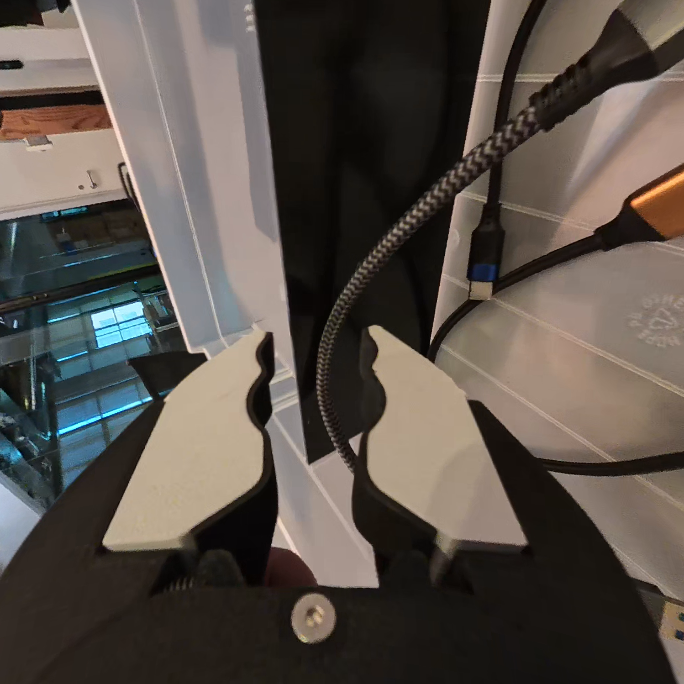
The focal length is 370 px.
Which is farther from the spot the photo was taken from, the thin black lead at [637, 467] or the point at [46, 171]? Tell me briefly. The point at [46, 171], it's more distant.
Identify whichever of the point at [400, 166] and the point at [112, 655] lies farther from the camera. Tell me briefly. The farther one is the point at [400, 166].
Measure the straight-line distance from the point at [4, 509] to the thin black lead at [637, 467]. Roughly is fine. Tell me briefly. Close to 442 cm.
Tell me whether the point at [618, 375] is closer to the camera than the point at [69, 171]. yes
